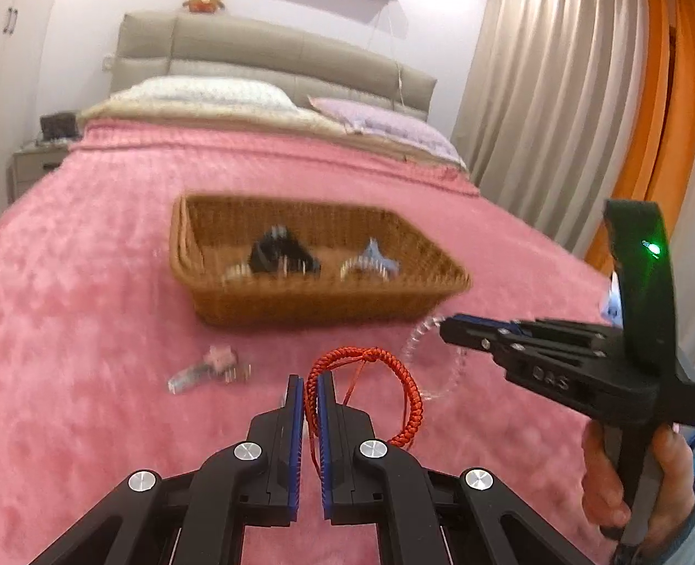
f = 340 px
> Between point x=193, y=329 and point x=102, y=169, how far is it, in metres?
Best guess: 0.565m.
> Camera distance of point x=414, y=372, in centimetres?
Close to 28.4cm.
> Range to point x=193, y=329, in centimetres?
Depth: 25.1cm.
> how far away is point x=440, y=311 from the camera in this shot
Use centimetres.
Its depth is about 39.4cm.
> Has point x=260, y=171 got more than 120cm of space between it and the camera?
No.
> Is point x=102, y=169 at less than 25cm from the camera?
No.
